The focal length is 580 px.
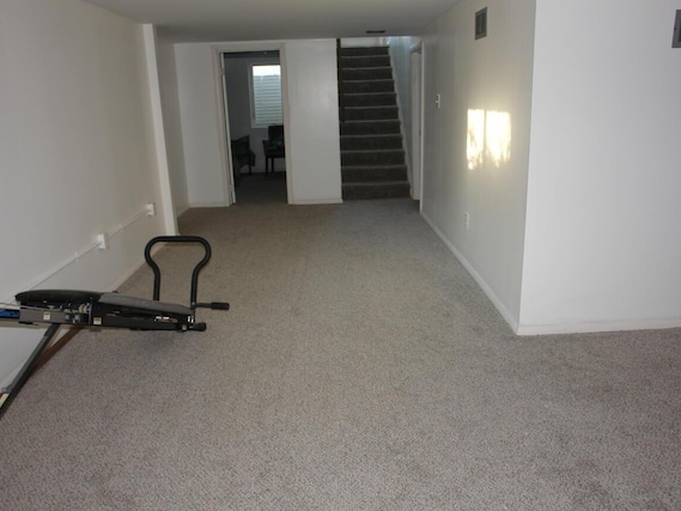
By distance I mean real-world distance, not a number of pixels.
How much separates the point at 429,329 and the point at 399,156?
5085 millimetres

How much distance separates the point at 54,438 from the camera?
2498 millimetres

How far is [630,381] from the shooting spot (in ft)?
9.30

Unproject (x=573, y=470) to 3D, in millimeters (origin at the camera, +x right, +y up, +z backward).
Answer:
(887, -819, -2183)

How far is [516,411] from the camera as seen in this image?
2.61m

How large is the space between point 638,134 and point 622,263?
733 mm

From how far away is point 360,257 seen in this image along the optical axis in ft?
16.9

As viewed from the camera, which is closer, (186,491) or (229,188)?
(186,491)

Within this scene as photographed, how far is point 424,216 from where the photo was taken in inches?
262

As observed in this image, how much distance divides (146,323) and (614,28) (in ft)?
9.30

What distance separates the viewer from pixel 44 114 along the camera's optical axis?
3.41 m

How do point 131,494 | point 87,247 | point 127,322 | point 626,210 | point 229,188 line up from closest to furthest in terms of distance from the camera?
point 131,494
point 127,322
point 626,210
point 87,247
point 229,188

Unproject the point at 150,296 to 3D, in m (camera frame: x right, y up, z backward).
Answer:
(-1.41, -0.30, -4.28)

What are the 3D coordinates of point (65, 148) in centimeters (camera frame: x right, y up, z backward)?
(-175, 68, -367)

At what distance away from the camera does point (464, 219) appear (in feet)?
15.5

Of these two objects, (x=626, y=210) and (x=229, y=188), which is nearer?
(x=626, y=210)

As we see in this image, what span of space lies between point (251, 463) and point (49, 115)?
2.48 m

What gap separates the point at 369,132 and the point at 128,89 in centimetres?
425

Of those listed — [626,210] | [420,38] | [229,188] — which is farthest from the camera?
[229,188]

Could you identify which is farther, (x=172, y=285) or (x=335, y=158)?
(x=335, y=158)

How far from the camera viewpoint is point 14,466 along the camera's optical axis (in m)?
2.32

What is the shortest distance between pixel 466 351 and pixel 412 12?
3.23 metres

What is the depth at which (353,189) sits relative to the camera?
26.1 feet
